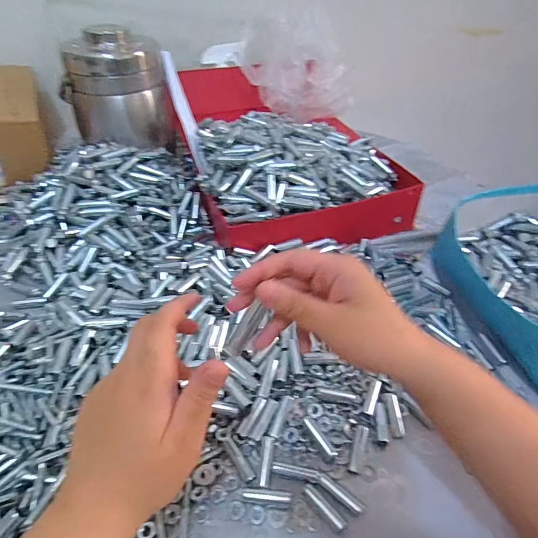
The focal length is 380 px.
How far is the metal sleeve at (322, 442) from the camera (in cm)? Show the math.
Edges: (303, 419), (333, 460)
Real span ≈ 4.6 cm
Apparent span = √((333 − 303)² + (460 − 419)²) = 51 px
Distance from the camera = focal length × real span / apparent span = 380 × 4.6 / 51 = 34.3 cm
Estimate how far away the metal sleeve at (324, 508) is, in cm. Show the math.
Edges: (304, 486), (343, 530)
Real span ≈ 4.7 cm
Apparent span = √((343 − 304)² + (530 − 486)²) = 59 px
Distance from the camera = focal length × real span / apparent span = 380 × 4.7 / 59 = 30.3 cm
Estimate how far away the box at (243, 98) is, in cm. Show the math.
Edges: (203, 193), (423, 191)
Real span ≈ 36.7 cm
Apparent span = √((423 − 203)² + (193 − 191)²) = 220 px
Distance from the camera = focal length × real span / apparent span = 380 × 36.7 / 220 = 63.4 cm
